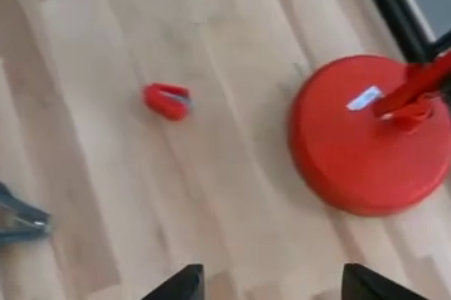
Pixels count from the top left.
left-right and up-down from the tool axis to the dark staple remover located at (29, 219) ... left 17.4 cm and down 6.1 cm
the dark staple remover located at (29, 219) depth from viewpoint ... 31.2 cm
